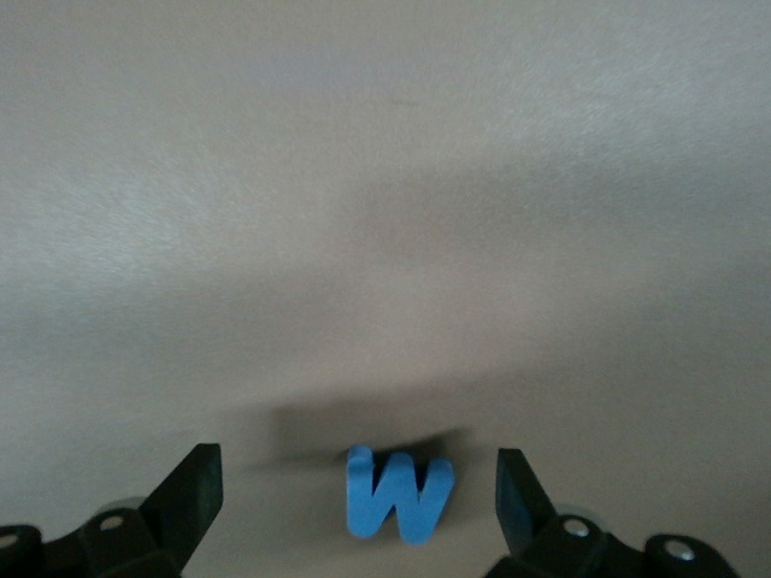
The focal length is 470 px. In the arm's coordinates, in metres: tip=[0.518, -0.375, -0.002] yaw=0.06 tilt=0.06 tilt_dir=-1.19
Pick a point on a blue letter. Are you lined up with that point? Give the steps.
Blue letter: pixel (418, 508)
Where the gripper would land: (359, 470)
Offset right in the picture ≈ 0.020 m
Offset up in the picture ≈ -0.014 m
Picture right, in the arm's axes = (cos(yaw), sin(yaw)) = (cos(0.06), sin(0.06)) = (0.998, 0.060)
Picture up, in the arm's axes = (-sin(yaw), cos(yaw)) = (-0.060, 0.998)
Move = offset right × picture right + offset up × picture up = 0.020 × (0.998, 0.060) + (-0.014) × (-0.060, 0.998) = (0.021, -0.013) m
Target = tip + move = (0.518, -0.375) + (0.021, -0.013) = (0.539, -0.388) m
Length of the move = √(0.021² + (-0.013)²) = 0.025 m
Lined up (within 0.02 m)? 0.025 ≥ 0.02, so no
